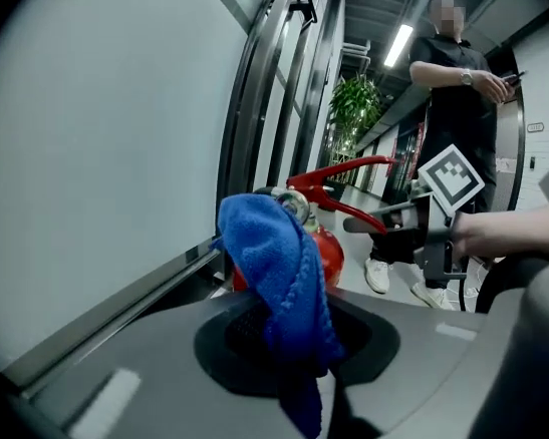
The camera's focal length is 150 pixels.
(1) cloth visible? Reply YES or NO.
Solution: YES
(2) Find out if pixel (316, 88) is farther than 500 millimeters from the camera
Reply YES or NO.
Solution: YES
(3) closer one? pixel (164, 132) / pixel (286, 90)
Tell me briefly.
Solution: That would be pixel (164, 132).
